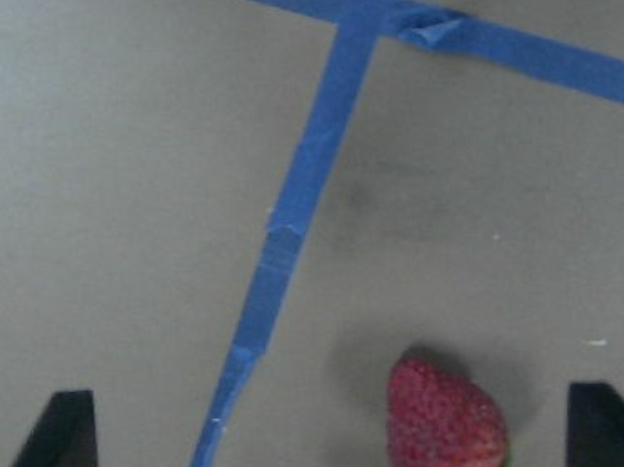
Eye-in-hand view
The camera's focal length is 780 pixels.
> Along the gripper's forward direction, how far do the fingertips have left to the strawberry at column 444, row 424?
3.5 centimetres
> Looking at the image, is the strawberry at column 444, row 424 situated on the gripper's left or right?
right
